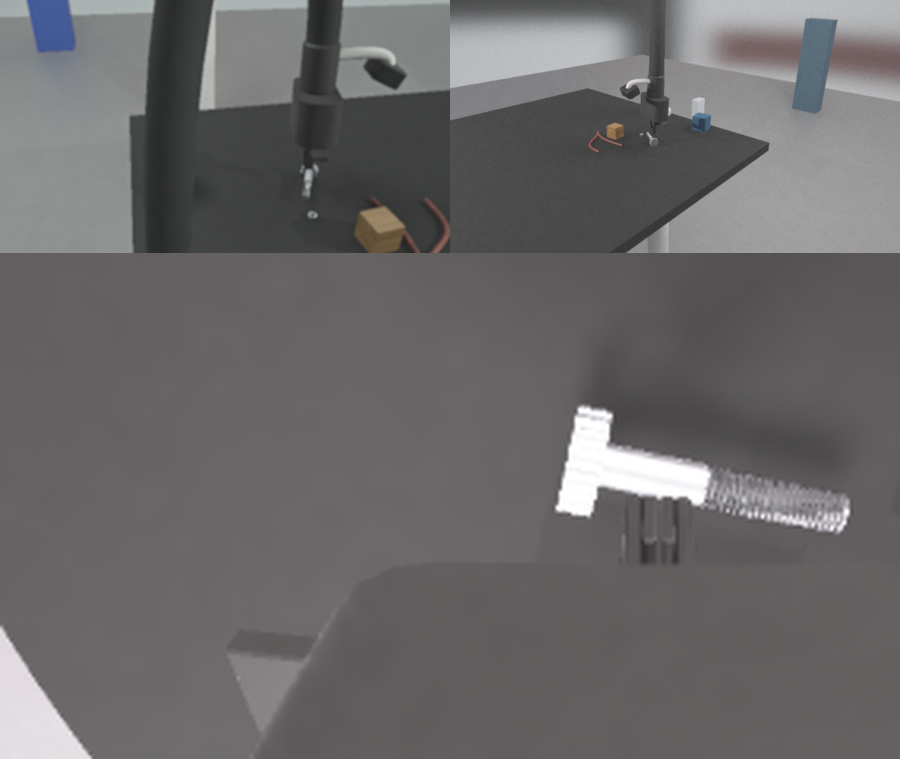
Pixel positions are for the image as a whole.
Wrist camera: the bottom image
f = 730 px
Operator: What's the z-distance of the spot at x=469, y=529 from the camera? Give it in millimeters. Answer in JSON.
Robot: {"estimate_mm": 189}
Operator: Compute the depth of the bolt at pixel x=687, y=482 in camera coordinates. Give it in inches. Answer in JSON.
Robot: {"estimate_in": 6.0}
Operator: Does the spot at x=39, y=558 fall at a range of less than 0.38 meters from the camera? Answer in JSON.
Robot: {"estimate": true}
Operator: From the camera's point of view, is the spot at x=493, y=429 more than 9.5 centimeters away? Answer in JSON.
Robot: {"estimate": true}
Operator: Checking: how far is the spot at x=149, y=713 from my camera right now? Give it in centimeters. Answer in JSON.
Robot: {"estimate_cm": 25.5}
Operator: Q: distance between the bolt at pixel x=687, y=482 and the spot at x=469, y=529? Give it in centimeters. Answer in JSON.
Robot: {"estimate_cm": 6.0}
